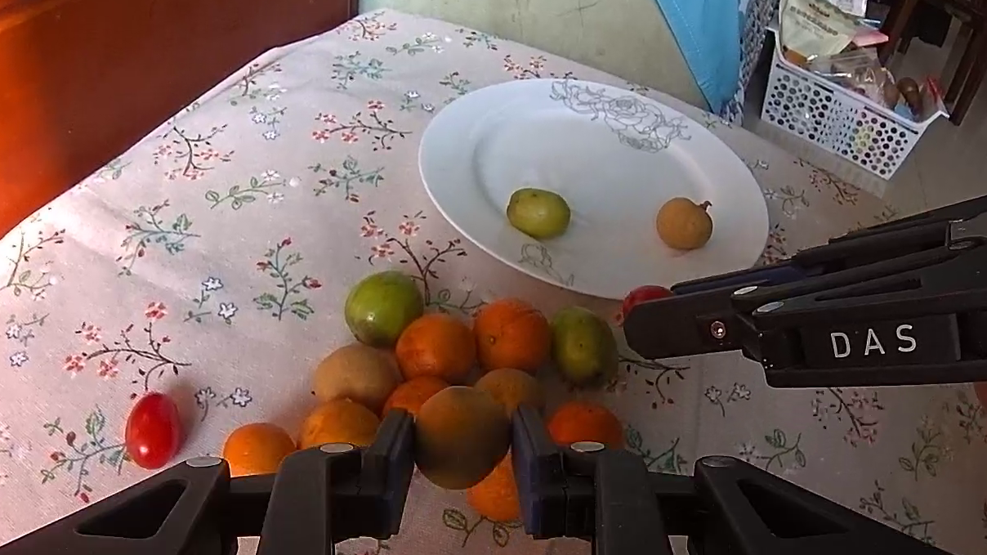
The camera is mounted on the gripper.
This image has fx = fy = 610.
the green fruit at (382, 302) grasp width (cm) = 3.2
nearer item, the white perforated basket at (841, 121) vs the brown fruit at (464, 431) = brown fruit
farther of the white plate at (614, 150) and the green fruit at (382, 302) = white plate
